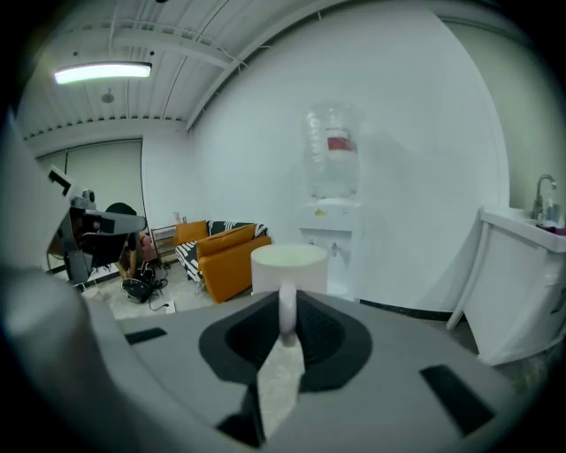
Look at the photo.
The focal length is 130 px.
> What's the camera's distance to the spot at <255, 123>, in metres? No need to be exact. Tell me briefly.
The estimated depth of the spot at <255, 123> from the camera is 1.17 metres.
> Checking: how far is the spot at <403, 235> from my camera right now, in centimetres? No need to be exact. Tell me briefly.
Seen from the camera, the spot at <403, 235> lies at a depth of 62 centimetres.
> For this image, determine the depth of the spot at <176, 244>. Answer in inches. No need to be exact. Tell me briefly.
The depth of the spot at <176, 244> is 73 inches.
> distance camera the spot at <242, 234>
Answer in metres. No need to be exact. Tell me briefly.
The depth of the spot at <242, 234> is 1.11 metres.
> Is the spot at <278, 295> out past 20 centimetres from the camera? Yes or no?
No.
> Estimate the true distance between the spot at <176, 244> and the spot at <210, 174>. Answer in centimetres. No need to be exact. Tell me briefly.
The spot at <210, 174> lies at a distance from the spot at <176, 244> of about 131 centimetres.
